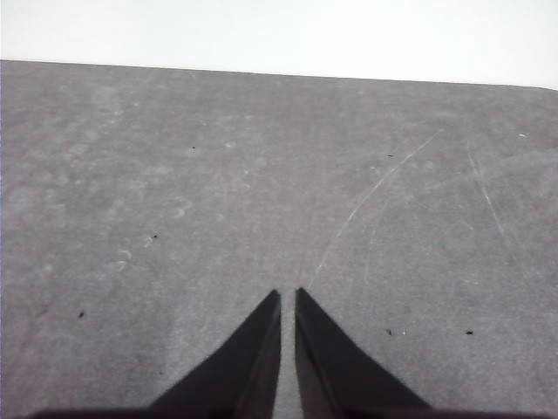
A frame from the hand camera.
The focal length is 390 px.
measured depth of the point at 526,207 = 39 cm
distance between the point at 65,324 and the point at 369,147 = 36 cm
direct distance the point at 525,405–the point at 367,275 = 12 cm
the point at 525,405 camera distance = 22 cm
